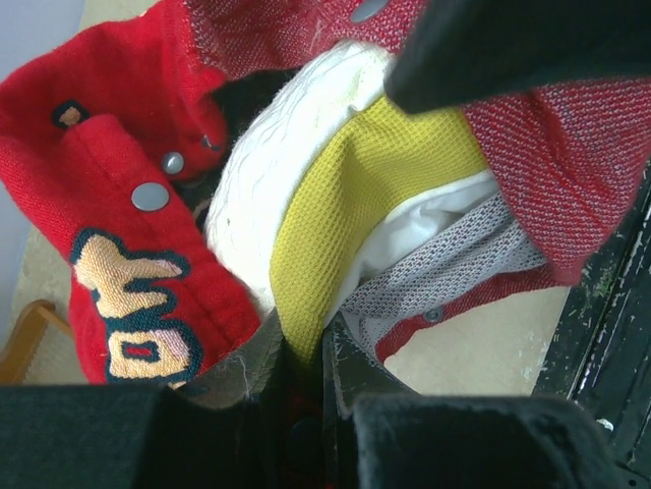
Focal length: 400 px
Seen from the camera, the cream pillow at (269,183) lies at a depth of 12.6 centimetres.
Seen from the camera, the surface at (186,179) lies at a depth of 18.4 centimetres.
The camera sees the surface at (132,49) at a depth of 17.2 centimetres.
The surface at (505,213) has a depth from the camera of 12.6 centimetres.
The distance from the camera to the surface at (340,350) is 9.7 centimetres.
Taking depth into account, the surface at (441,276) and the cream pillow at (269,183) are 6.6 centimetres apart.
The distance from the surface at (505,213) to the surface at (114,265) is 13.1 centimetres.
